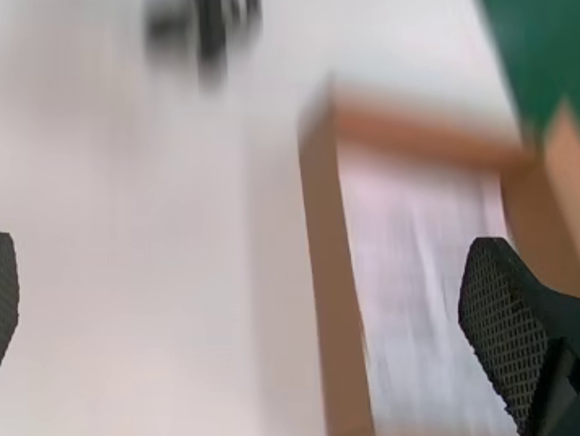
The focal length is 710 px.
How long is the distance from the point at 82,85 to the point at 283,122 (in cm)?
13.8

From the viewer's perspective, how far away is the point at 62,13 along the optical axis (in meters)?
0.482

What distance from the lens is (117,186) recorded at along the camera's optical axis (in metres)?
0.423

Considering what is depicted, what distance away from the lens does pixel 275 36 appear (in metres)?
0.534

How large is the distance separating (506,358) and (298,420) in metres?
0.261

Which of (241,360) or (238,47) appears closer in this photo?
(241,360)

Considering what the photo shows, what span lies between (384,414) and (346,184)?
0.494 ft

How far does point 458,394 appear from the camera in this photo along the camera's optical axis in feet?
1.375

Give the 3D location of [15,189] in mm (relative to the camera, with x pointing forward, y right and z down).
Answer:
(401, -162, -17)

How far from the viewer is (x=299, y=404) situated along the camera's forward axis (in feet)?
1.272

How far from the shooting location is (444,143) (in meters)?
0.501

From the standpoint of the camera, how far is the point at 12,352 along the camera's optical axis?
1.158 ft

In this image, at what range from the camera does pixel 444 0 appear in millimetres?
618

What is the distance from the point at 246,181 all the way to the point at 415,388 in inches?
6.32

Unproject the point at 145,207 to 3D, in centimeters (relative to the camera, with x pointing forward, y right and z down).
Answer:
(42.1, -8.8, -0.6)

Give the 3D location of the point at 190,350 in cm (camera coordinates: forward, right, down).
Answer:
(38.4, -5.5, 7.2)

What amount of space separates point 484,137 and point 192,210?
0.212m

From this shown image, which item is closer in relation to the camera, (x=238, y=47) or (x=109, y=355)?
(x=109, y=355)

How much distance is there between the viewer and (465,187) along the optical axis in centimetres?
50.7

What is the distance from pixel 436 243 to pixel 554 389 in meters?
0.354
